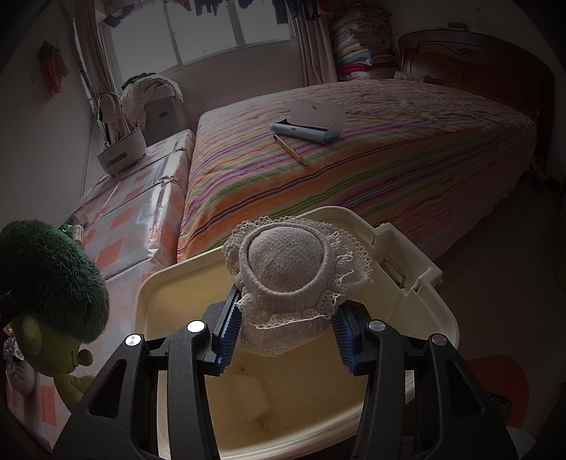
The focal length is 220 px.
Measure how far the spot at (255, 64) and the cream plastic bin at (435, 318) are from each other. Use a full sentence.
The distance of the spot at (255, 64) from the cream plastic bin at (435, 318) is about 2.853 m.
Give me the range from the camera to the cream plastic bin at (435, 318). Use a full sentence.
The z-distance from the camera to the cream plastic bin at (435, 318) is 0.110 m.
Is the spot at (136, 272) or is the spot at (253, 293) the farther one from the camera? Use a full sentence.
Comparing how far the spot at (136, 272) and the spot at (253, 293) are from the camera, the farther is the spot at (136, 272).
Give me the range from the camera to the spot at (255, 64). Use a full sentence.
In this image, the depth of the spot at (255, 64) is roughly 2.028 m.
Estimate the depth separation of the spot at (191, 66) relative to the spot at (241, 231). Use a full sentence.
Seen from the camera, the spot at (191, 66) lies further off than the spot at (241, 231) by about 1.673 m.
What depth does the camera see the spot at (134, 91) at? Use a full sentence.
The photo places the spot at (134, 91) at a depth of 1.321 m.
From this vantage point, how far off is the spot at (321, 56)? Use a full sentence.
From the lens, the spot at (321, 56) is about 1.958 m away.
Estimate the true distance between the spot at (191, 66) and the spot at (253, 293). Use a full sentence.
The real-world distance between the spot at (191, 66) and the spot at (253, 293) is approximately 2.785 m.
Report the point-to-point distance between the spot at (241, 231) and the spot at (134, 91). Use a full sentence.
Going straight from the spot at (241, 231) to the spot at (134, 91) covers 2.218 m.
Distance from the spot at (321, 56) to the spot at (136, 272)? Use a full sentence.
Measured point to point, the spot at (136, 272) and the spot at (321, 56) are 2.842 m apart.
